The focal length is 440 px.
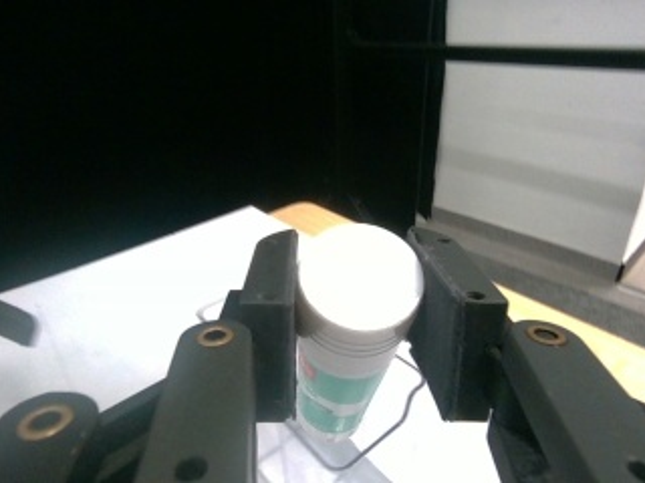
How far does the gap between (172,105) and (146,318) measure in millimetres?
643

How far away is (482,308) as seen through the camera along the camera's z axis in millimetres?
74

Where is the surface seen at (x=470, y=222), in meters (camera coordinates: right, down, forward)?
(0.623, -0.080, 1.857)

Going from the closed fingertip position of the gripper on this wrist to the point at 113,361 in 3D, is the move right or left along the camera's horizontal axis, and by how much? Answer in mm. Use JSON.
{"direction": "left", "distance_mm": 185}

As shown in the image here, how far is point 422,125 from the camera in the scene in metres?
1.364

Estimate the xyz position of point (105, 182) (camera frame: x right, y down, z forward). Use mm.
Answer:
(-437, -120, 872)

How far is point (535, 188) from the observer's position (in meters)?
1.614

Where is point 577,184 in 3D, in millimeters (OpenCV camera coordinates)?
(866, -195, 1500)

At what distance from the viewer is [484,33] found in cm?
148.9

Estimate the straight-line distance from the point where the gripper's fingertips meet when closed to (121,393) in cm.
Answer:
30.0

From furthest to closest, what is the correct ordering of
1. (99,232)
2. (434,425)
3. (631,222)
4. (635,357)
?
(631,222) → (99,232) → (635,357) → (434,425)

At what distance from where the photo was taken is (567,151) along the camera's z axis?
148.7 cm

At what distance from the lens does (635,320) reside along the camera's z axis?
1.352 metres

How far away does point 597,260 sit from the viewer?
5.055 ft

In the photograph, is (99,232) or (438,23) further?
(438,23)

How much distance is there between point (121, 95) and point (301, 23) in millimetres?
505

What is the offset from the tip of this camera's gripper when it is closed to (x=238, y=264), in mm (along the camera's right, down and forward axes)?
(-103, 20, 389)

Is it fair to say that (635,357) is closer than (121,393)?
No

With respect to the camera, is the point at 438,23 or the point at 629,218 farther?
the point at 629,218

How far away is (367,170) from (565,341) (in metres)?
1.445

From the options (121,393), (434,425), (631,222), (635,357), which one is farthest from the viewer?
(631,222)

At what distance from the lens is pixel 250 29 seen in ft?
3.302

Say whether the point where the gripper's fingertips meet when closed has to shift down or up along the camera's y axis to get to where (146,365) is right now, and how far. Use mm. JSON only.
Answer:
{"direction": "down", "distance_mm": 98}

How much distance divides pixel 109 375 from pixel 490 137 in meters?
1.620

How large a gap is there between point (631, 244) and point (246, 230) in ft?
4.837

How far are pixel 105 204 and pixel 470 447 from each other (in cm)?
83.4

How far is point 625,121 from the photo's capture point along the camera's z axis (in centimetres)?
133.8
